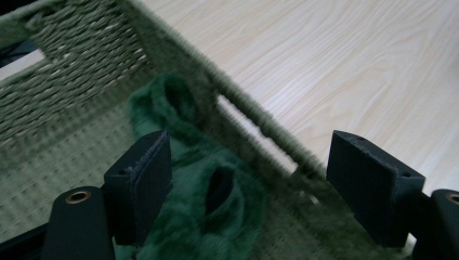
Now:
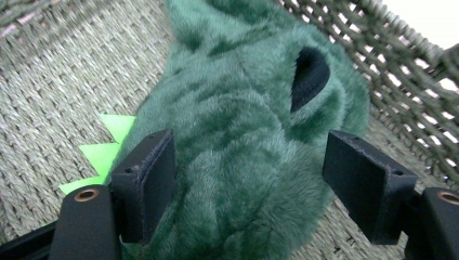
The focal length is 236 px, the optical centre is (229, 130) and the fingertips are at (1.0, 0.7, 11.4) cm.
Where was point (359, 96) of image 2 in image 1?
[257, 197]
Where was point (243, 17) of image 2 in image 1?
[183, 141]
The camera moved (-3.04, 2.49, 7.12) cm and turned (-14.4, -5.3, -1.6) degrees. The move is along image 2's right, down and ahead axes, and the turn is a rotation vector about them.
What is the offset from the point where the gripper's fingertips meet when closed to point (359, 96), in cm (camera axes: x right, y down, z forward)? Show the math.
In image 1: (257, 197)
Lens distortion: small
Corrected for the turn = (257, 197) rotated by (14.4, 5.3, 1.6) degrees = (277, 137)
Disparity in x = 277 - 359 = -82 px
Pixels from centre = 277 - 229 = 48 px
Depth = (focal length * move right - pixels from centre * move ahead) / disparity = (236 * (-3.04) - 48 * 7.12) / (-82) = (-717.44 - 341.76) / (-82) = -1059.2 / (-82) = 12.9 cm
Right of the camera = (x - centre x) * depth / focal length = (359 - 229) * 12.9 / 236 = 7.1 cm
Down from the camera = (y - centre y) * depth / focal length = (96 - 130) * 12.9 / 236 = -1.9 cm
From the fingertips = (right, down, depth) - fingertips = (7.1, -1.9, 12.9) - (1.0, 0.7, 11.4) = (6.1, -2.6, 1.5) cm
Between the fingers? no
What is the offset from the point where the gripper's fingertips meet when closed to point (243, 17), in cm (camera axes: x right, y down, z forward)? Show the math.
In image 1: (183, 141)
Lens distortion: small
Corrected for the turn = (183, 141) rotated by (14.4, 5.3, 1.6) degrees = (205, 80)
Disparity in y = 80 - 17 = 63 px
Pixels from centre = 80 - 130 = -50 px
Depth = (focal length * move down - pixels from centre * move ahead) / disparity = (236 * 2.49 - (-50) * 7.12) / 63 = (587.64 - (-356)) / 63 = 943.64 / 63 = 15.0 cm
Right of the camera = (x - centre x) * depth / focal length = (243 - 229) * 15.0 / 236 = 0.9 cm
Down from the camera = (y - centre y) * depth / focal length = (17 - 130) * 15.0 / 236 = -7.2 cm
From the fingertips = (right, down, depth) - fingertips = (0.9, -7.2, 15.0) - (1.0, 0.7, 11.4) = (-0.1, -7.9, 3.6) cm
Between the fingers? no
